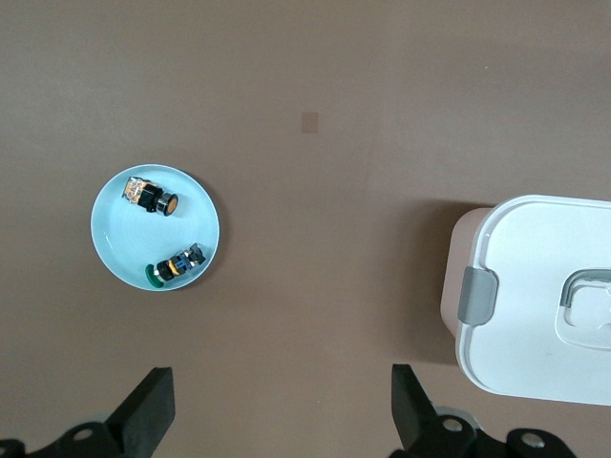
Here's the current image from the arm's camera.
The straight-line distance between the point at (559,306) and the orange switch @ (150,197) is 532 mm.
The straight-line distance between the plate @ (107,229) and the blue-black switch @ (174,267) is 127 mm.
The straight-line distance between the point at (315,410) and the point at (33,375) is 448 mm.
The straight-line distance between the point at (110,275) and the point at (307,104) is 392 mm.
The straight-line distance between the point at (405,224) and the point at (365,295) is 123 mm.
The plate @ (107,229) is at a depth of 548 mm.
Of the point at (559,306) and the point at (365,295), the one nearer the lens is the point at (559,306).
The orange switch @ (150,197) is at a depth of 513 mm.
